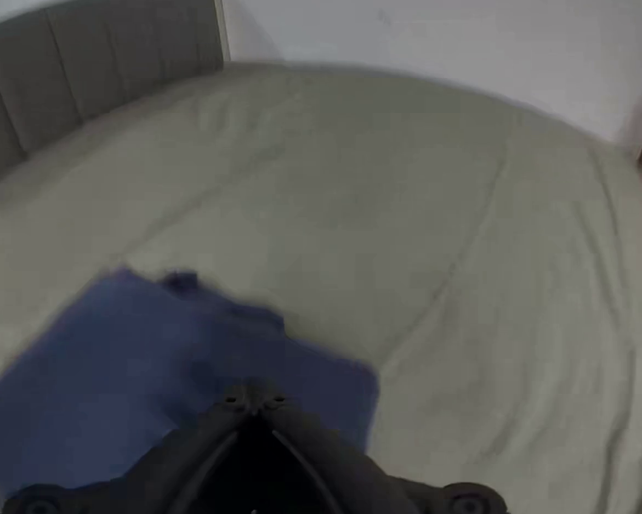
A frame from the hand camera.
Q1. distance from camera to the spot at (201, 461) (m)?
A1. About 0.062 metres.

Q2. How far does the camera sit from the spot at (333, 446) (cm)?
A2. About 7.1 centimetres.

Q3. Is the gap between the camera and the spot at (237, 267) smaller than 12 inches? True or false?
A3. True.

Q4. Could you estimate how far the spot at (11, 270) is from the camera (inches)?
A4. About 8.5 inches.

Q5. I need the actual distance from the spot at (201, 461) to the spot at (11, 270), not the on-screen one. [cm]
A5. About 33.8 centimetres.

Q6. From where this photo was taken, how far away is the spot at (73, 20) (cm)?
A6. About 41.5 centimetres.

